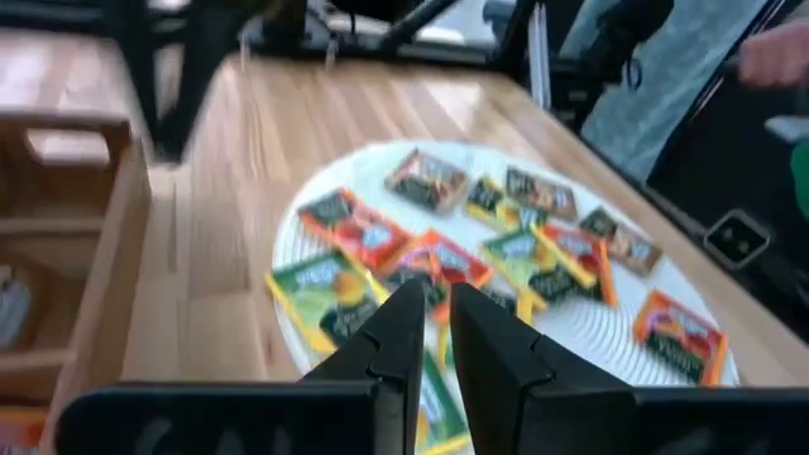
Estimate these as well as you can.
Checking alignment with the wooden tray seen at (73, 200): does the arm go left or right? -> left
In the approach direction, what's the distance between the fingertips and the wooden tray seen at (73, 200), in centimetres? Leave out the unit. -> 16.0
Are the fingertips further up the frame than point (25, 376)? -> yes
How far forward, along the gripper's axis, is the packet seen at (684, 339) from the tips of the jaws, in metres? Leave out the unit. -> 0.178
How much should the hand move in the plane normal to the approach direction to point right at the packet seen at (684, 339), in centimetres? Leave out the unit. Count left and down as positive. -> -21.0, 13.6
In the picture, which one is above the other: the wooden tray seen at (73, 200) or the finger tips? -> the wooden tray seen at (73, 200)
